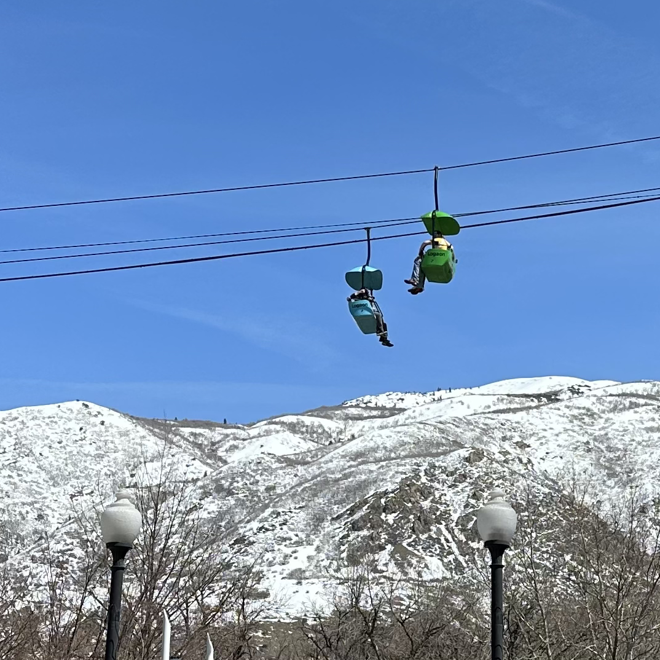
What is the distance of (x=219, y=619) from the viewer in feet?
244

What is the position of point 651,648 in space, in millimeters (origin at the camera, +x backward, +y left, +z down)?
(-46885, -10442, 10366)

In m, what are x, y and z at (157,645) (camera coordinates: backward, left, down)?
(-41.15, 4.79, 8.80)

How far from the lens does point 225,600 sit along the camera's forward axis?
51.0 metres

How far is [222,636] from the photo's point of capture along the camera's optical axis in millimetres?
58760

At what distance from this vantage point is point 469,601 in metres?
57.3

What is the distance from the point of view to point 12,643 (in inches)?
1436

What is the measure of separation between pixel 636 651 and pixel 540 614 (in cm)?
354

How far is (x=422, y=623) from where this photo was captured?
65215mm

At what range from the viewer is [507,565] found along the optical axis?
65213mm

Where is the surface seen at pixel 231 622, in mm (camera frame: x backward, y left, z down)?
(-69261, 4626, 13788)

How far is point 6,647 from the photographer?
34988 millimetres

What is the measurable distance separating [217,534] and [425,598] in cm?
2388

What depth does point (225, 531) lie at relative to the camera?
71.4 m
